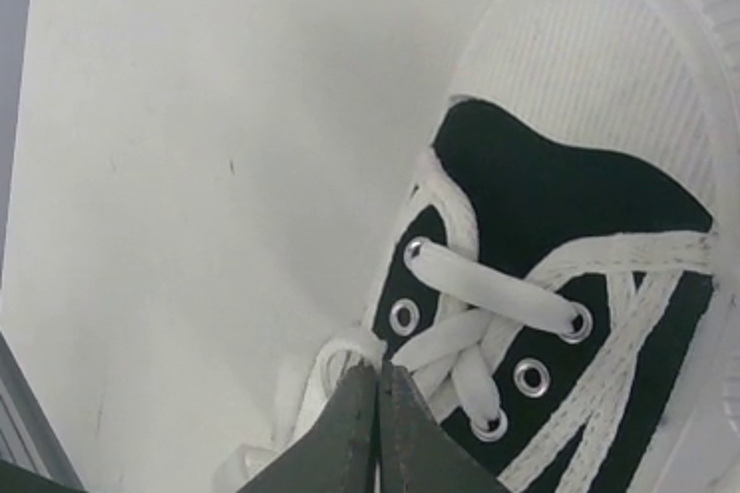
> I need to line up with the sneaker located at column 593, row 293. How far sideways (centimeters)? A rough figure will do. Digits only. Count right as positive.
+4
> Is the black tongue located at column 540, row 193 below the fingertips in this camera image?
no
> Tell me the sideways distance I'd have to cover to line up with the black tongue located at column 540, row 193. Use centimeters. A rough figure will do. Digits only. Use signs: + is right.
+4
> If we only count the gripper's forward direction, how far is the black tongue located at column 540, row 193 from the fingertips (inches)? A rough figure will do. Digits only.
2
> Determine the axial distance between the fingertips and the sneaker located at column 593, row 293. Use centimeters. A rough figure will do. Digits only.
2
